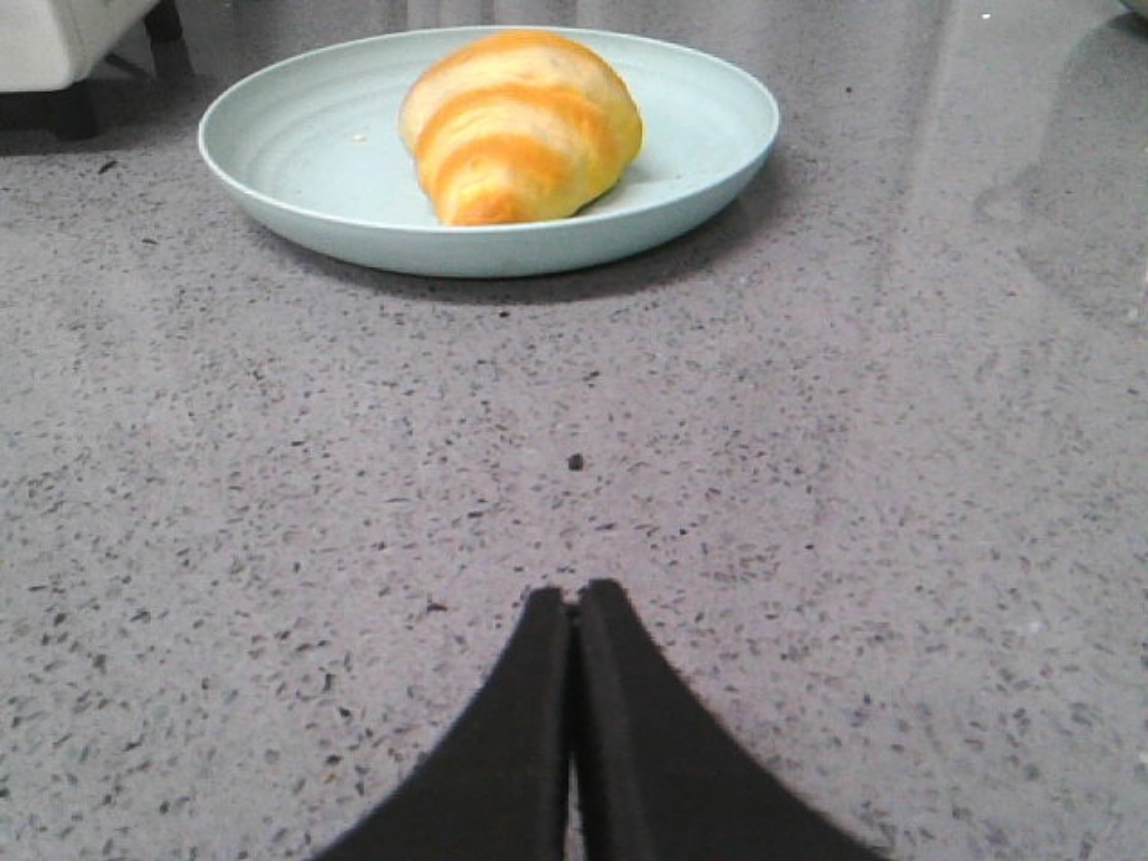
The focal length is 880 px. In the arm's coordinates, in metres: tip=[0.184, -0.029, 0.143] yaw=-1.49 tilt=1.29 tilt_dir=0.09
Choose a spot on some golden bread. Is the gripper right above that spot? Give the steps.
Golden bread: at (522, 126)
Going straight down, the gripper lands at: (596, 799)
Error right in the image ≈ -0.015 m
Error up in the image ≈ 0.200 m
Image right, in the arm's axes = (cos(yaw), sin(yaw)) = (cos(-1.49), sin(-1.49)) = (0.081, -0.997)
Image up, in the arm's axes = (-sin(yaw), cos(yaw)) = (0.997, 0.081)
Move = error right · image right + error up · image up = -0.015 · (0.081, -0.997) + 0.200 · (0.997, 0.081) = (0.198, 0.031) m
Goal = tip + move = (0.184, -0.029) + (0.198, 0.031) = (0.382, 0.002) m
Length of the move = √(0.198² + 0.031²) = 0.200 m
Lined up (within 0.02 m)? 0.200 ≥ 0.02, so no
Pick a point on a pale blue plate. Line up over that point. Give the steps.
Pale blue plate: at (289, 151)
Going straight down, the gripper lands at: (596, 799)
Error right in the image ≈ -0.109 m
Error up in the image ≈ 0.258 m
Image right, in the arm's axes = (cos(yaw), sin(yaw)) = (cos(-1.49), sin(-1.49)) = (0.081, -0.997)
Image up, in the arm's axes = (-sin(yaw), cos(yaw)) = (0.997, 0.081)
Move = error right · image right + error up · image up = -0.109 · (0.081, -0.997) + 0.258 · (0.997, 0.081) = (0.248, 0.130) m
Goal = tip + move = (0.184, -0.029) + (0.248, 0.130) = (0.432, 0.101) m
Length of the move = √(0.248² + 0.130²) = 0.280 m
Lined up before moving (within 0.02 m)? 0.280 ≥ 0.02, so no
